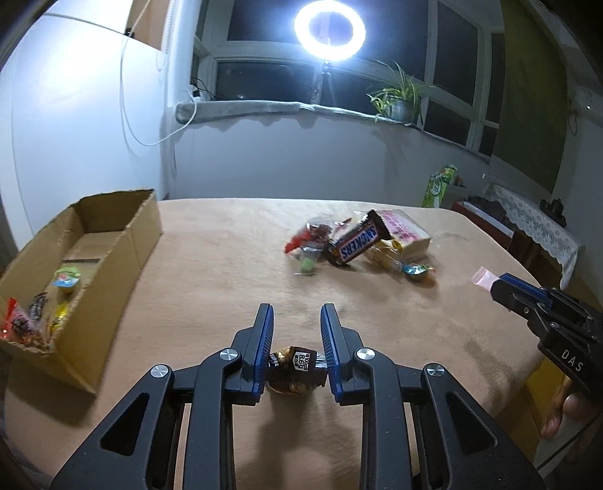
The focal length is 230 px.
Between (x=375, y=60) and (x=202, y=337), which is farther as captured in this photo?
(x=375, y=60)

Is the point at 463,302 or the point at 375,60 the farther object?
the point at 375,60

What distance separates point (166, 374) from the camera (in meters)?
0.062

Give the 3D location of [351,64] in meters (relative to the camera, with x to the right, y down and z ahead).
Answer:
(0.367, -1.257, 1.164)

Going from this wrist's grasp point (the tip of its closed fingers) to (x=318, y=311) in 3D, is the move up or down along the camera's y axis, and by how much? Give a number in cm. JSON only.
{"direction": "down", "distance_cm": 2.1}

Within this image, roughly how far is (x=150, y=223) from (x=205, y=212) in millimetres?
119

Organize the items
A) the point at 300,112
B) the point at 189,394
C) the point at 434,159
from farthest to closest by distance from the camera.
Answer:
the point at 434,159 → the point at 300,112 → the point at 189,394

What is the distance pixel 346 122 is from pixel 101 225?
78.9cm

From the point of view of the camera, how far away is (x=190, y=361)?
0.491ft

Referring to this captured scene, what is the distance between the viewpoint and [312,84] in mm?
1249

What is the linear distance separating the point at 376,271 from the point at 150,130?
693 mm

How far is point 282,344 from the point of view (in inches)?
6.90

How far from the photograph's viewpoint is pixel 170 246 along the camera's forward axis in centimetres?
26.6

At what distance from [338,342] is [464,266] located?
1.080 feet

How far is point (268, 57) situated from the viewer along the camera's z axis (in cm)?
107.2

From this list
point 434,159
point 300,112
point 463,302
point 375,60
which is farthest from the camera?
point 375,60

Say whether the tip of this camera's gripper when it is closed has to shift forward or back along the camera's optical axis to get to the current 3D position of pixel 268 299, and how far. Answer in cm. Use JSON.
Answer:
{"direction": "forward", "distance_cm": 8.6}

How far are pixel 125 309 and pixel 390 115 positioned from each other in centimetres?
97.0

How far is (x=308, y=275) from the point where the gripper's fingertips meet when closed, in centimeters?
12.4

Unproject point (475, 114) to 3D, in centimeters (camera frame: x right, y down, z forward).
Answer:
(167.6, -128.9, 140.9)

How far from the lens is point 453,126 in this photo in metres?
1.486

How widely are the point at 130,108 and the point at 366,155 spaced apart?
800 millimetres

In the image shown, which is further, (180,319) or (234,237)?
(234,237)

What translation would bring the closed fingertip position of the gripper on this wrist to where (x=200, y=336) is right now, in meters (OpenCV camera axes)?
(-0.080, 0.036, 0.040)

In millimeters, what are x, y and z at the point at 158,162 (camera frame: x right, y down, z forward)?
(-449, -287, 616)

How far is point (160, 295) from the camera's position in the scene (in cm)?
19.9

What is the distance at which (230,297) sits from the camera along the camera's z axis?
0.213 m
